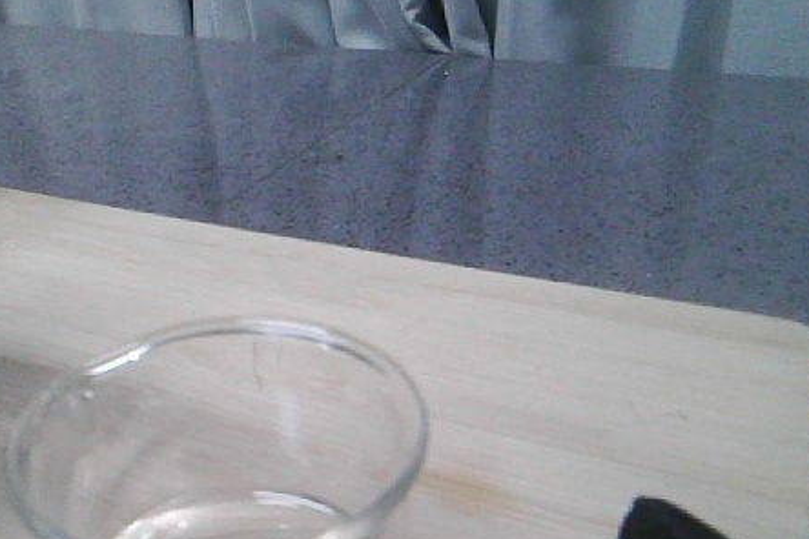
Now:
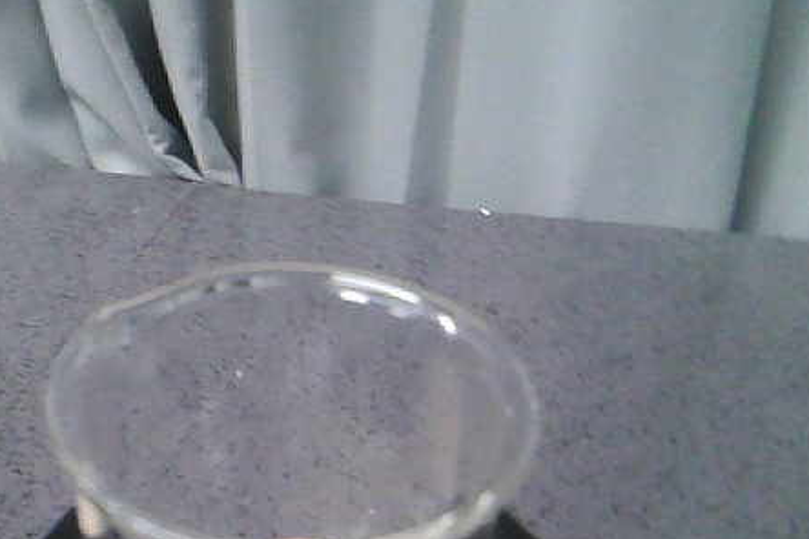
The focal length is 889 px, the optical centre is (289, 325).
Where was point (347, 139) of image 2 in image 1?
[611, 4]
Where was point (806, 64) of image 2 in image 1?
out of view
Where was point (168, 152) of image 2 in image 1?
[419, 19]
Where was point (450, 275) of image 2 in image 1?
[733, 114]
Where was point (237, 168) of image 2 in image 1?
[489, 37]
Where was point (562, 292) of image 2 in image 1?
out of view
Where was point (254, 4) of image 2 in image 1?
out of view
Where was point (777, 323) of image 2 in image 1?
out of view
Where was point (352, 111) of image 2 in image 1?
out of view
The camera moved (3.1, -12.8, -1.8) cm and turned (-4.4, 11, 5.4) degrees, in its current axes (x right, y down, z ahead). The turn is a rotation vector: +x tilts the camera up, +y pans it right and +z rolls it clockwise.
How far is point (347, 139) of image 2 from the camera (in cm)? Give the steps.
In image 1: (611, 4)
Lens distortion: small
With the camera's turn undone = (611, 4) rotated by (4.4, -11, -5.4) degrees = (402, -79)
Parallax in y = -79 − 139 = -218 px
Pixels from centre = -79 − 325 = -404 px
Depth = (focal length × move down − pixels from centre × move ahead) ÷ parallax = (889 × (-12.8) − (-404) × (-1.8)) ÷ (-218) = (-11379.2 − 727.2) ÷ (-218) = -12106.4 ÷ (-218) = 55.5 cm
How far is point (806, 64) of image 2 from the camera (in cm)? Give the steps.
In image 1: out of view, so can't triangulate
Estimated depth ≈ 46.7 cm
